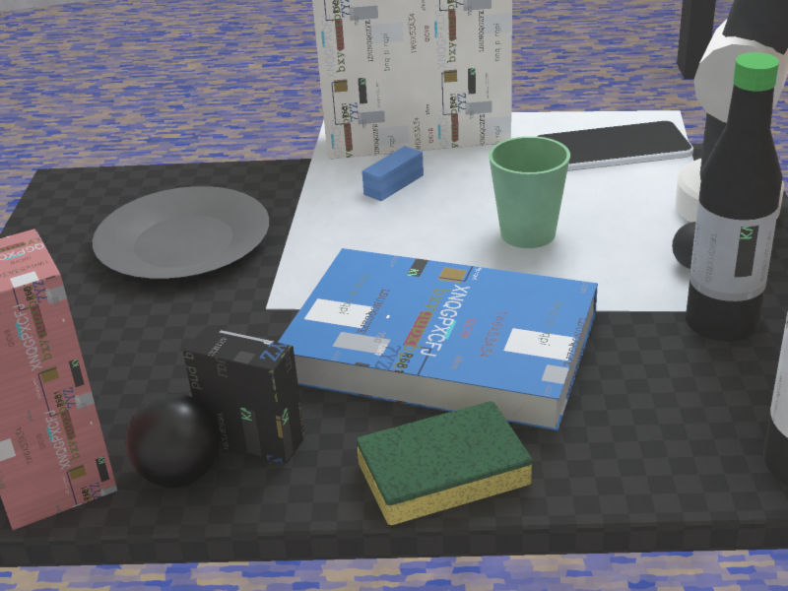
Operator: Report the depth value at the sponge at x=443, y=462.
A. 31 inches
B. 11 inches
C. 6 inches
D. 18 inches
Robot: A.
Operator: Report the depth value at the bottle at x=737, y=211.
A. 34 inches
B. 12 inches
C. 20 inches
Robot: A.
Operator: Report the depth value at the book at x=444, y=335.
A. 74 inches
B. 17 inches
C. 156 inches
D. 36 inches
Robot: D.
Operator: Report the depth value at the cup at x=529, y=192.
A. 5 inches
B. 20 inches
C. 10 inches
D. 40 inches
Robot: D.
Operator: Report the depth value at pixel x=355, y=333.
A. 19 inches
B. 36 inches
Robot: B.
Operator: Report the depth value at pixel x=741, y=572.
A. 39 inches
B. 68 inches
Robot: B.
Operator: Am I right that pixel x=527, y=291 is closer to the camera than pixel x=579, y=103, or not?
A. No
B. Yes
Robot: B.
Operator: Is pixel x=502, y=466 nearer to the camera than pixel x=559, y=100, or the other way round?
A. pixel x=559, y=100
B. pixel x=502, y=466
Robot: B.
